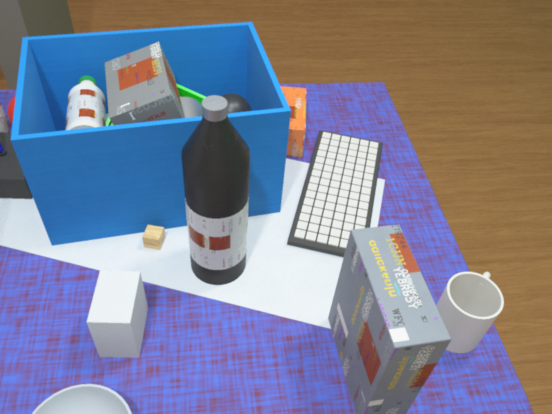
Tell me the distance from the viewpoint to the mug at (472, 301). Around 790 millimeters
Next: the cube at (154, 237) or the bottle at (217, 195), which is closer to the camera? The bottle
How far from the camera would you say the box at (142, 87) is? Around 772 millimeters
Tell me the distance between the camera and the spot at (357, 189). Around 963 millimeters
I'd like the distance from the camera to the spot at (241, 305). Around 802 millimeters
